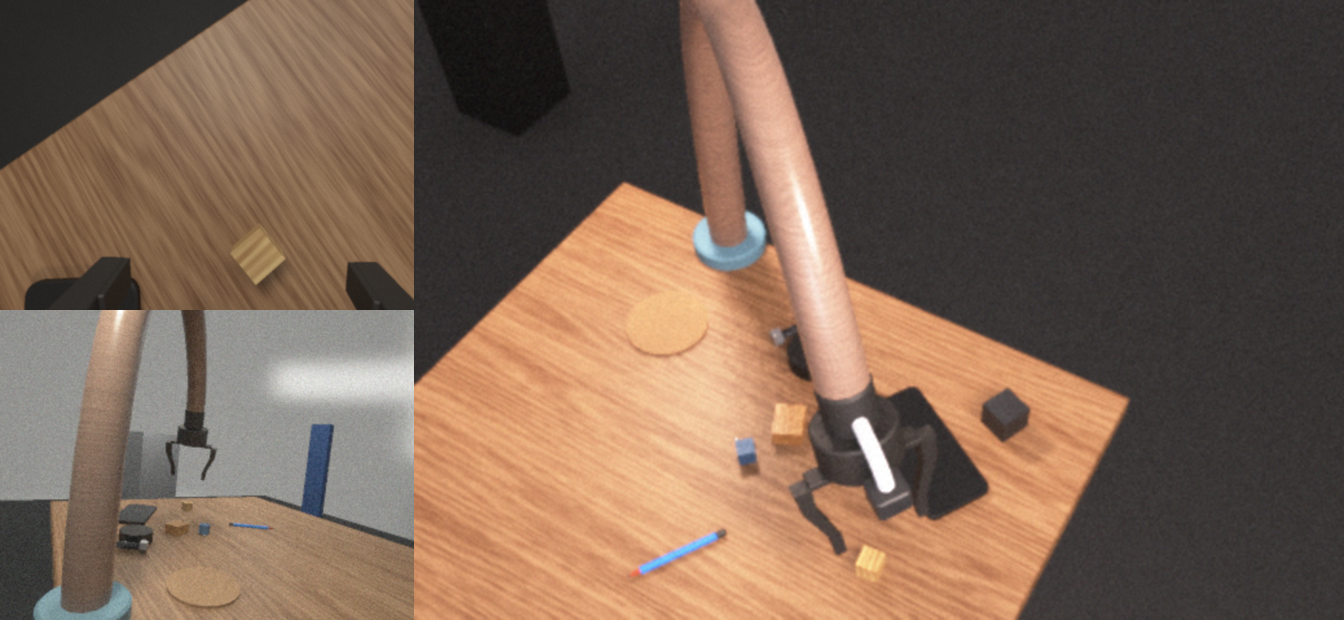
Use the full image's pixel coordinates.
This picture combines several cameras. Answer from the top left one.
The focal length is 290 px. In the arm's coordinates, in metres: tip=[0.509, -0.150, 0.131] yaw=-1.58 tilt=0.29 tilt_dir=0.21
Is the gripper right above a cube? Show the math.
Cube: pixel (257, 253)
Spot straight below the gripper: (246, 230)
Error right in the picture ≈ 0.007 m
Error up in the picture ≈ -0.010 m
Picture right, in the arm's axes = (cos(yaw), sin(yaw)) = (cos(-1.58), sin(-1.58)) = (-0.009, -1.000)
Picture up, in the arm's axes = (-sin(yaw), cos(yaw)) = (1.000, -0.009)
Move = error right × picture right + error up × picture up = 0.007 × (-0.009, -1.000) + (-0.010) × (1.000, -0.009) = (-0.010, -0.007) m
New position = tip + move = (0.509, -0.150) + (-0.010, -0.007) = (0.499, -0.157) m
Length of the move = √((-0.010)² + (-0.007)²) = 0.012 m
Lined up (within 0.02 m)? 0.012 < 0.02, so yes
